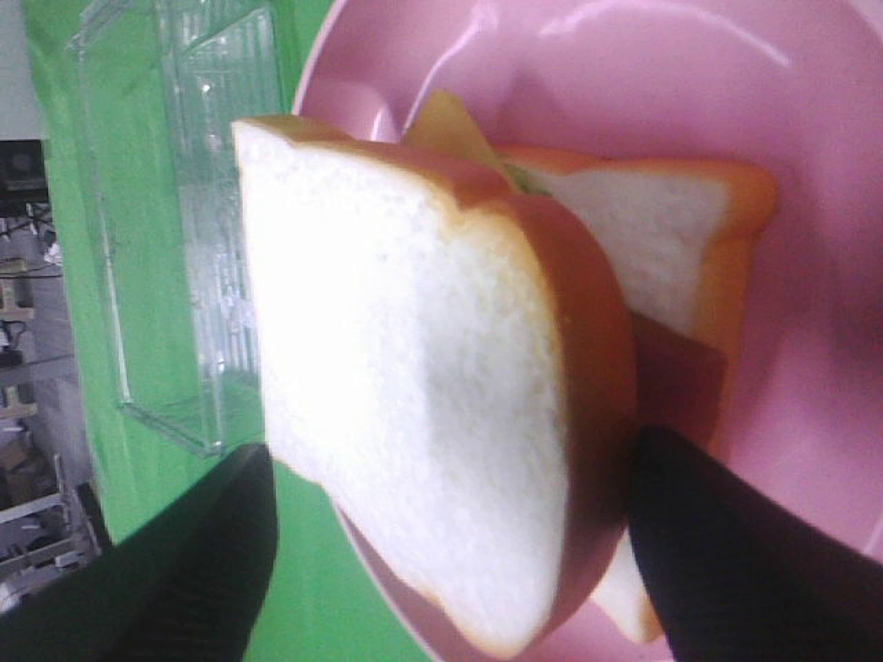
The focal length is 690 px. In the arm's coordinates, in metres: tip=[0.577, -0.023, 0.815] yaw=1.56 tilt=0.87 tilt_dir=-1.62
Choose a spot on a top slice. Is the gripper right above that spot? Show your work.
Top slice: at (415, 388)
Going straight down, the gripper lands at: (481, 466)
Error right in the image ~ -0.021 m
Error up in the image ~ 0.007 m
Image right, in the arm's axes = (cos(yaw), sin(yaw)) = (cos(1.56), sin(1.56)) = (0.011, 1.000)
Image up, in the arm's axes = (-sin(yaw), cos(yaw)) = (-1.000, 0.011)
Move = error right * image right + error up * image up = -0.021 * (0.011, 1.000) + 0.007 * (-1.000, 0.011) = (-0.007, -0.021) m
New position = tip + move = (0.577, -0.023) + (-0.007, -0.021) = (0.570, -0.044) m
Length of the move = sqrt((-0.007)**2 + (-0.021)**2) = 0.022 m
Lined up (within 0.02 m)? 0.022 >= 0.02, so no
